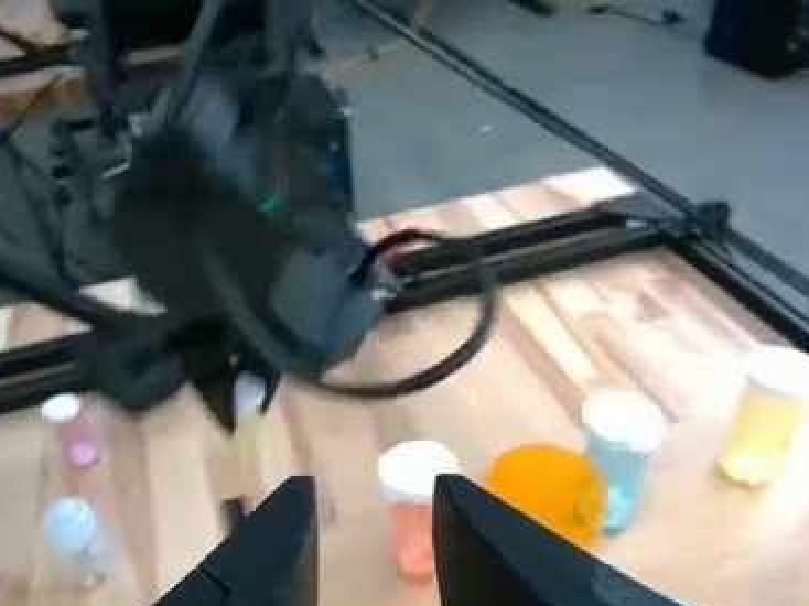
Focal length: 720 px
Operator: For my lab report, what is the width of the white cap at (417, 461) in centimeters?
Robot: 2.8
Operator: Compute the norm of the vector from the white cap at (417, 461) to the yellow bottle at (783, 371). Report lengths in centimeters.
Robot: 15.1
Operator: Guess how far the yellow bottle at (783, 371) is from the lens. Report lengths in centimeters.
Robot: 28.1
